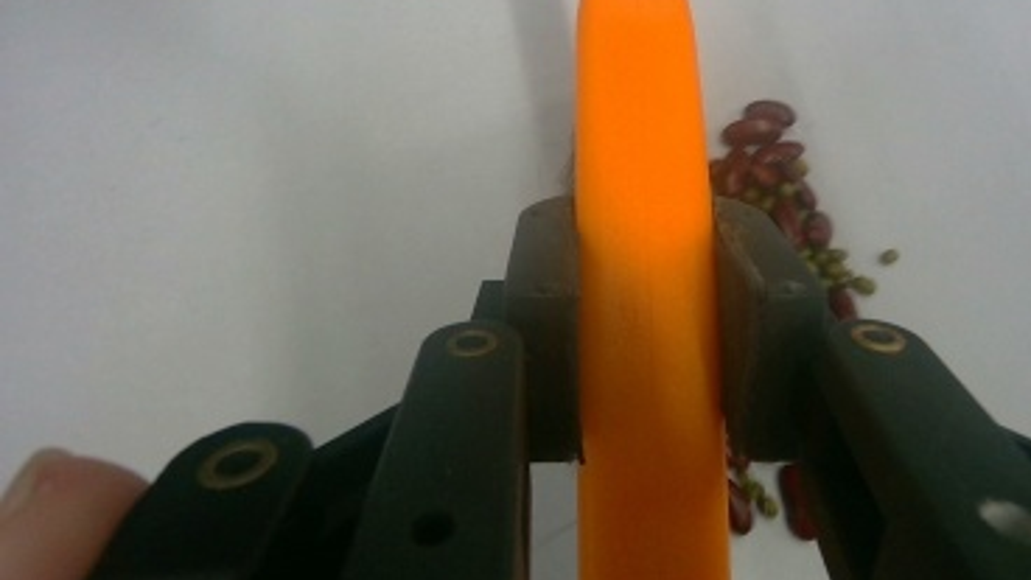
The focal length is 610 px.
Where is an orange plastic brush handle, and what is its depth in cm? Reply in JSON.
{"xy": [654, 536], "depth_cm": 7.9}
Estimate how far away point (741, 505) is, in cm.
14.8
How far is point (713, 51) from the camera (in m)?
0.180
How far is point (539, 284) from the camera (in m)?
0.077
